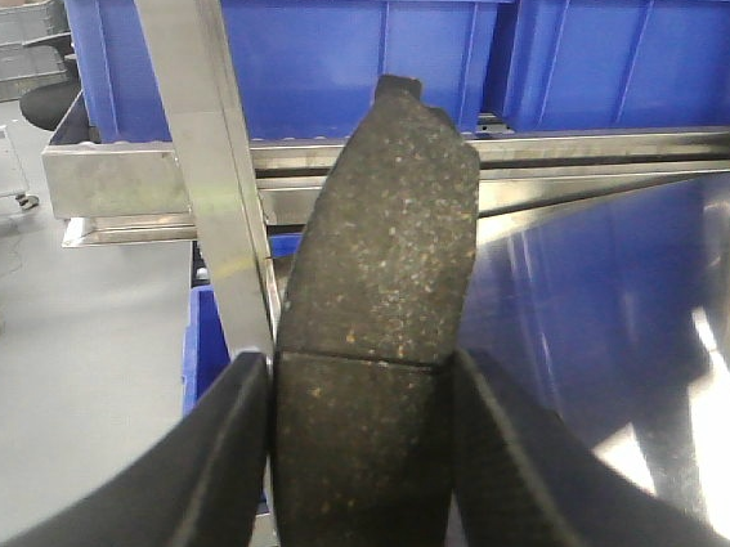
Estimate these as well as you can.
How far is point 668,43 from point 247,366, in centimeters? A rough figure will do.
About 74 cm.
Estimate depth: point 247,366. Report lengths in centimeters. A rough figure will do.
I'd estimate 12 cm.
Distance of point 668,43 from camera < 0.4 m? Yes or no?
No
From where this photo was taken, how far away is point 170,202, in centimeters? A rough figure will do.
I'd say 62 cm.
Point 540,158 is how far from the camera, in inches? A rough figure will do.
28 in or so.
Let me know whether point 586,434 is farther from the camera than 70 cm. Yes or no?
No
